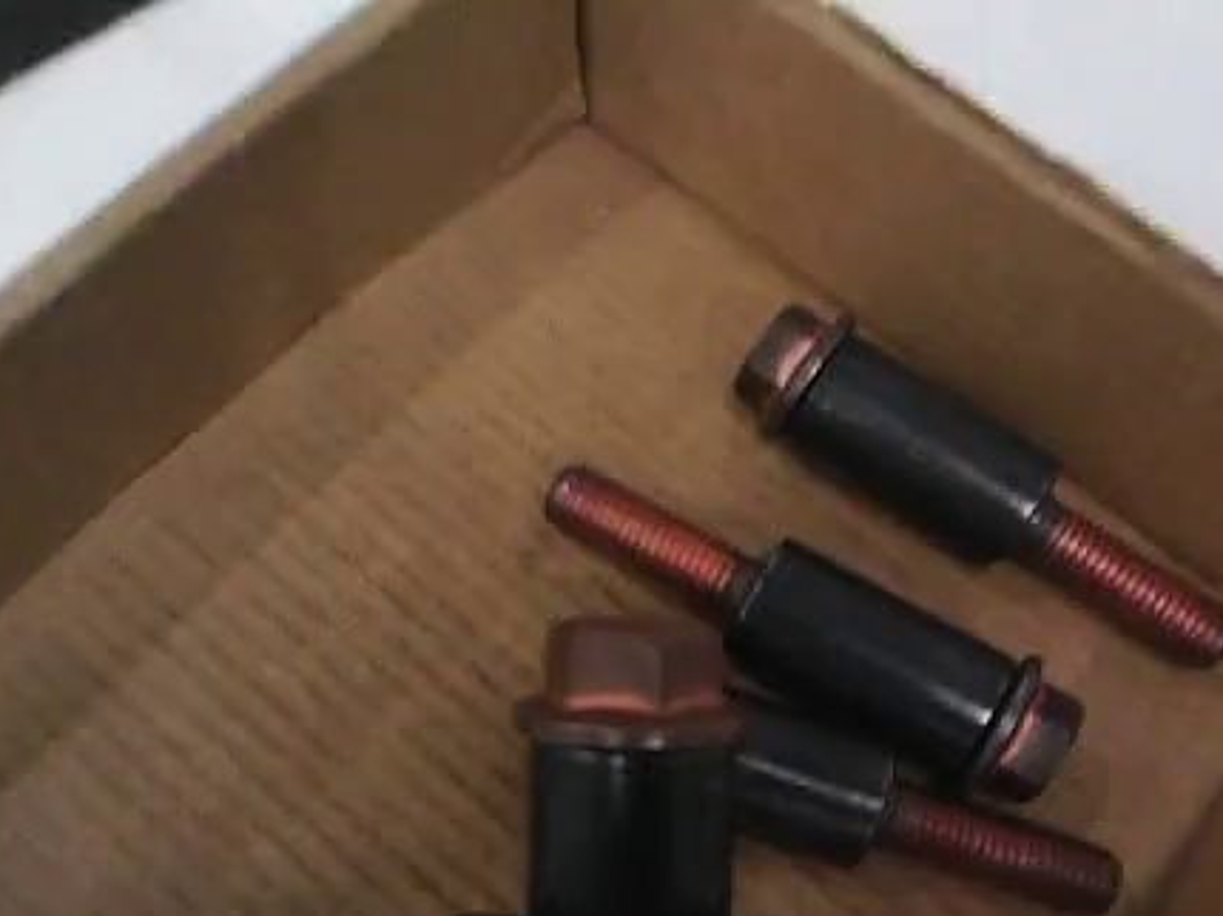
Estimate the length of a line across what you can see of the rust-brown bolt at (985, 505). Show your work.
True size: about 1.7 cm
Endpoints: (955, 551), (1030, 441)
Apparent size = sqrt((1030 - 955)^2 + (551 - 441)^2) = 133 px
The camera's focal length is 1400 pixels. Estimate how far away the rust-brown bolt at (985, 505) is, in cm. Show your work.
Depth = focal length * true size / apparent size = 1400 * 1.7 / 133 = 17.9 cm
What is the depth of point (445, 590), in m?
0.190
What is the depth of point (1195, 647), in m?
0.182
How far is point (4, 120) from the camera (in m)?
0.211
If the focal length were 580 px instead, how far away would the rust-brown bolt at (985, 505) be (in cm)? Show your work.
Depth = focal length * true size / apparent size = 580 * 1.7 / 133 = 7.4 cm
